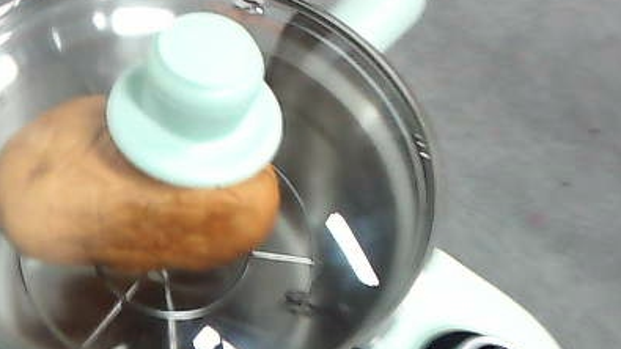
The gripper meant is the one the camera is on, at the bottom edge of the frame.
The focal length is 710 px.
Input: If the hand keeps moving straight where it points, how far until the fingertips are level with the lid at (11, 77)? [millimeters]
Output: Looks like 115 millimeters.
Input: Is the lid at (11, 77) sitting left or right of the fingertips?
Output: Easy: left.
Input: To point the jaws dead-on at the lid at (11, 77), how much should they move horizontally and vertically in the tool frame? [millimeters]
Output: You'd move 72 millimeters left and 29 millimeters up.
